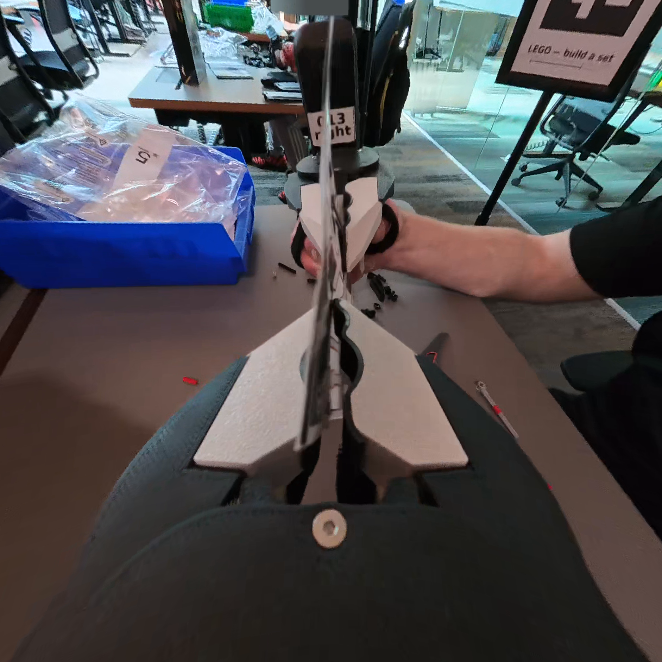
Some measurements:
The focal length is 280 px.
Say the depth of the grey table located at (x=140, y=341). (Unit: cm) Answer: 33.0 cm
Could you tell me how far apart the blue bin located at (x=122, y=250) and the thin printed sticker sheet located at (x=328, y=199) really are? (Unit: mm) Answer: 316 mm
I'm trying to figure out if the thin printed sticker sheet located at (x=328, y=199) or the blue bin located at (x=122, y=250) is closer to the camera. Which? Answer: The thin printed sticker sheet
